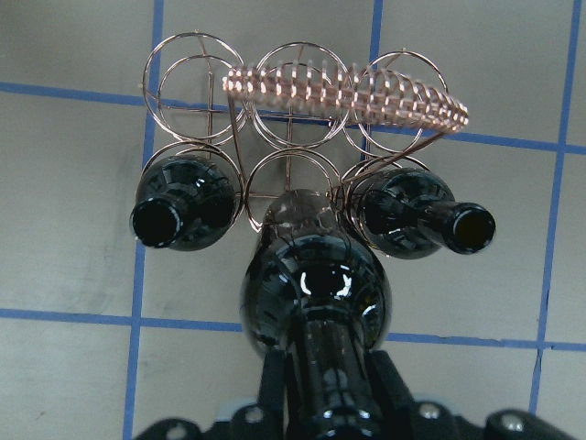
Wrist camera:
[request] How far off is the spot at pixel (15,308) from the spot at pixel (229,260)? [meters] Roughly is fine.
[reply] I get 0.23 m.
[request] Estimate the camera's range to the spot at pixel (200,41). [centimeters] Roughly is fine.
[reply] The camera is 45 cm from the spot at pixel (200,41).
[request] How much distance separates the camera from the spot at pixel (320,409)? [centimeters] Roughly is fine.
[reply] About 11 cm from the camera.
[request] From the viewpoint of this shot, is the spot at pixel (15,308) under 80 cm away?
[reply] yes
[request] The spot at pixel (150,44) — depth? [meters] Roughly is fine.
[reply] Around 0.45 m.
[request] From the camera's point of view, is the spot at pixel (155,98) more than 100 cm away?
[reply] no
